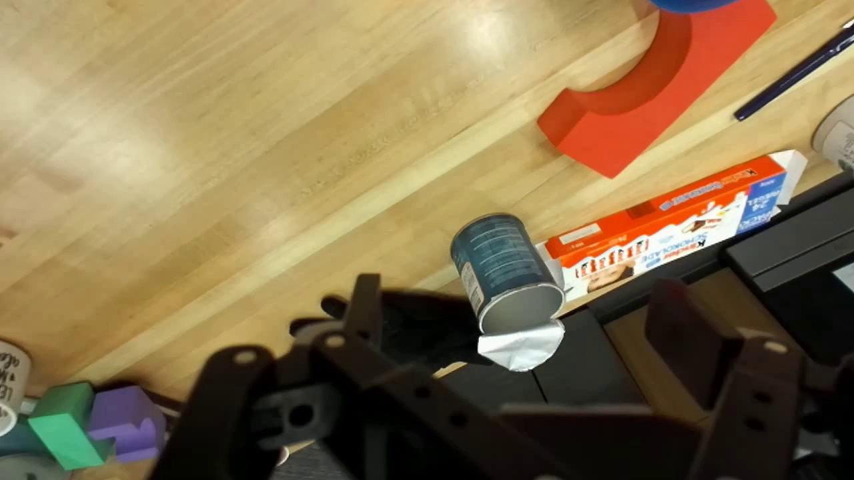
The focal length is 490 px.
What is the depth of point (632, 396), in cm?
230.1
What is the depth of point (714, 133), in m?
0.443
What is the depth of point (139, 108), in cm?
29.9
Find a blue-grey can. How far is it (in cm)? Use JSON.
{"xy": [500, 259], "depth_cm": 40.5}
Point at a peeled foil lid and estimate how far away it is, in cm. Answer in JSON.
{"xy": [524, 344], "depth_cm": 42.5}
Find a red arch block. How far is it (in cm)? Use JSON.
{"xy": [620, 126], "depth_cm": 35.4}
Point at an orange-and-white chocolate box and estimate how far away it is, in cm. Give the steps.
Pixel: (673, 226)
Opposite edges: (562, 269), (800, 174)
Apparent span = √((800 - 562)² + (269 - 174)²) = 256 px
True span ≈ 25.8 cm
Distance = focal length · true span / apparent span = 490 · 25.8 / 256 = 49.4 cm
